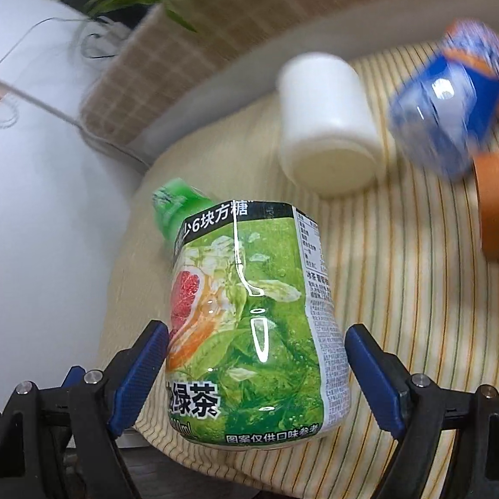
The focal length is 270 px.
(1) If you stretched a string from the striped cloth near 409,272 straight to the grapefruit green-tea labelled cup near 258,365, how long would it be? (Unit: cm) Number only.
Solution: 11.7
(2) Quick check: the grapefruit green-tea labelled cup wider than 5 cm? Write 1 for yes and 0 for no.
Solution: 1
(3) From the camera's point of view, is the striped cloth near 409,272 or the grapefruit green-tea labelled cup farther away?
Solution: striped cloth
